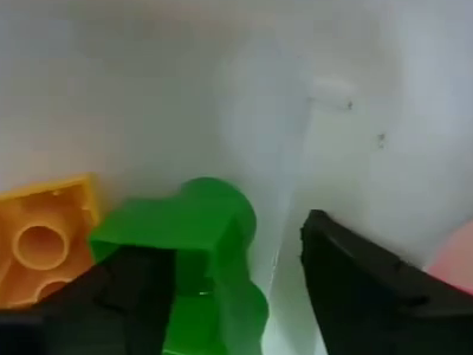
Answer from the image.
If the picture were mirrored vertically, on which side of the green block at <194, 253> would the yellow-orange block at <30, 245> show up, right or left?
left
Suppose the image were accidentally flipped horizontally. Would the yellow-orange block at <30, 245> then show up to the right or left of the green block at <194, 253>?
right
